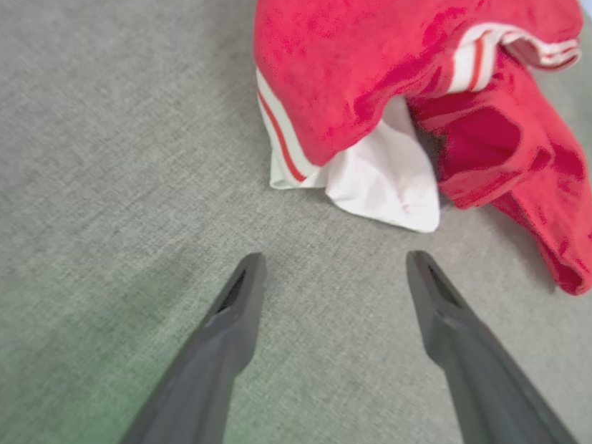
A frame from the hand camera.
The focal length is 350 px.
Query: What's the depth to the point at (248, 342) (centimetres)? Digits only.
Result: 8.8
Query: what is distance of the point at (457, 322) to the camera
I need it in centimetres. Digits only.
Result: 7.2
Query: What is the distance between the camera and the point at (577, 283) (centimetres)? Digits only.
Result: 19.7
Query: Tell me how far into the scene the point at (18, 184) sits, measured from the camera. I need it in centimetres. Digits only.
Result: 13.1
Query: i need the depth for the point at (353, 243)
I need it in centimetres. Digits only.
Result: 15.8
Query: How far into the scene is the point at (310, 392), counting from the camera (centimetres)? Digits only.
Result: 13.9
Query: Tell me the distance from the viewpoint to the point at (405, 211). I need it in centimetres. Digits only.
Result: 16.5
